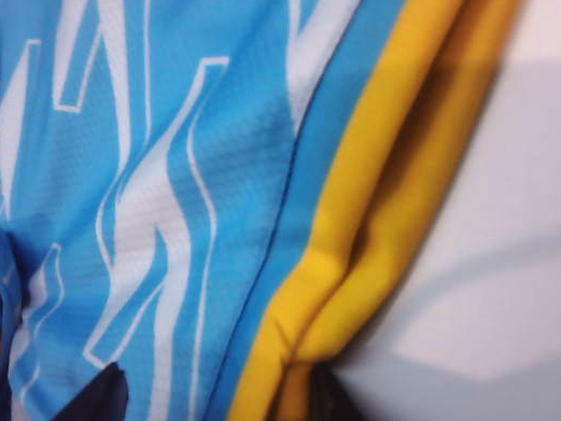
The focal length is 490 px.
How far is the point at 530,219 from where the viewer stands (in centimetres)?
8.2

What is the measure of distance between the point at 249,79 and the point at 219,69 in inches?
0.67

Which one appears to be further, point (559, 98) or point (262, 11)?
point (262, 11)

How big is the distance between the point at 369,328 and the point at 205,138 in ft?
0.184

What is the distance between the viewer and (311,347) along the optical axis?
9.4cm

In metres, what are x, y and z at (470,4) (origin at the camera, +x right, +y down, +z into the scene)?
(0.033, -0.036, 0.086)

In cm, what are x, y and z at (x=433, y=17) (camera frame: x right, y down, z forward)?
(2.7, -3.4, 8.6)

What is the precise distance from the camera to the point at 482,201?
8.6cm

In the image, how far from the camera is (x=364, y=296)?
0.304 feet

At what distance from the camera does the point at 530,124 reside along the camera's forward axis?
0.269 feet

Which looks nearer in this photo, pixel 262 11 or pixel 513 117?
pixel 513 117

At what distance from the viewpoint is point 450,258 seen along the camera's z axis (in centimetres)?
8.9

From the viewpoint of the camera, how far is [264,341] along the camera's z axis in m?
0.096

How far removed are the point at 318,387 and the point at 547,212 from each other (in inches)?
1.97

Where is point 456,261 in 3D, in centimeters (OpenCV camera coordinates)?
(3.1, 0.9, 8.8)

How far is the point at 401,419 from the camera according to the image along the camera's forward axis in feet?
0.307

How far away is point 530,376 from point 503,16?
6.0cm

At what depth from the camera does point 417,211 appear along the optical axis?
0.091 m

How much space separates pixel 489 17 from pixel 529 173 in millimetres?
28
